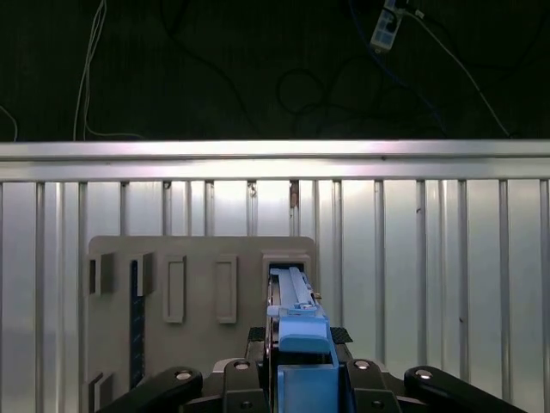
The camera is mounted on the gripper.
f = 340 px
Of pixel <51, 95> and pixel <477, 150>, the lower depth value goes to pixel <477, 150>.
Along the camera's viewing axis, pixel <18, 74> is 46.1 inches out.
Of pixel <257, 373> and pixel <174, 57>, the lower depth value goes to pixel <257, 373>.
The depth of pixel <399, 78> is 45.7 inches.
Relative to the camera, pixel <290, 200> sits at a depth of 12.7 inches.
